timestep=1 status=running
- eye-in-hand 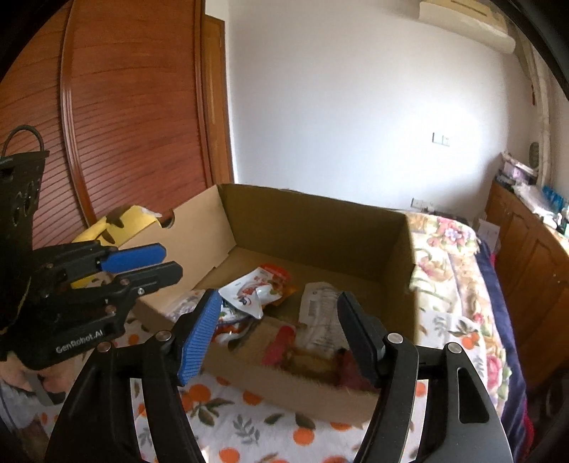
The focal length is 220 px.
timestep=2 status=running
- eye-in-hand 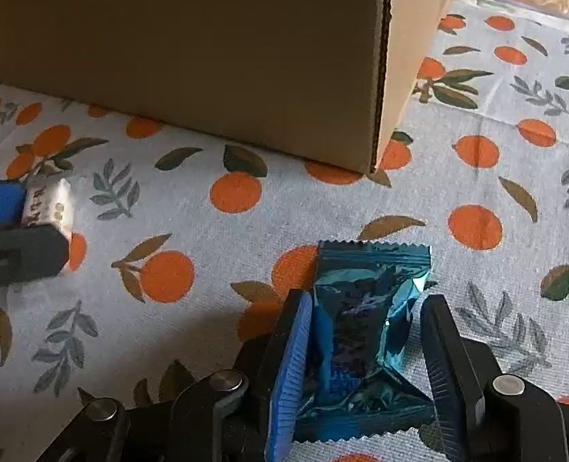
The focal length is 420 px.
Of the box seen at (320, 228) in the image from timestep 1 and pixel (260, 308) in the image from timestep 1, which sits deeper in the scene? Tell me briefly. The box seen at (320, 228) in the image from timestep 1 is the more distant one.
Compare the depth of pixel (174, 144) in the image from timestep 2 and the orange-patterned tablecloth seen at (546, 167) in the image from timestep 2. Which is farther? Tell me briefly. Pixel (174, 144) in the image from timestep 2.
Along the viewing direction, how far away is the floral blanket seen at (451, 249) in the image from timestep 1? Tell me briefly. The depth is 771 mm.
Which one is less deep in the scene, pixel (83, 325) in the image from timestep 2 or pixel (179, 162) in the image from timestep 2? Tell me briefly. I'd say pixel (83, 325) in the image from timestep 2.
